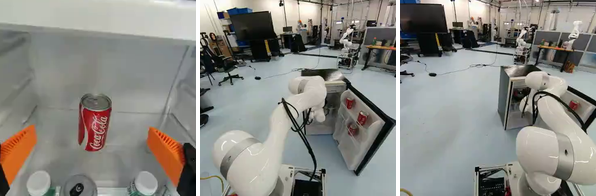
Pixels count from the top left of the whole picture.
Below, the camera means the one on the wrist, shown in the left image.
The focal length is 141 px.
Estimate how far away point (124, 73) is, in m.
0.356
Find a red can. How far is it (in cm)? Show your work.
Pixel: (95, 121)
Edges: (93, 151), (95, 95)
Size in the image = √((95 - 93)² + (151 - 95)²) = 56 px
Actual size ≈ 11.1 cm
Distance = focal length × actual size / size in the image = 141 × 11.1 / 56 = 27.9 cm
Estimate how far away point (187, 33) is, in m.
0.066
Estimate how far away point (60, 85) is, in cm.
37.1
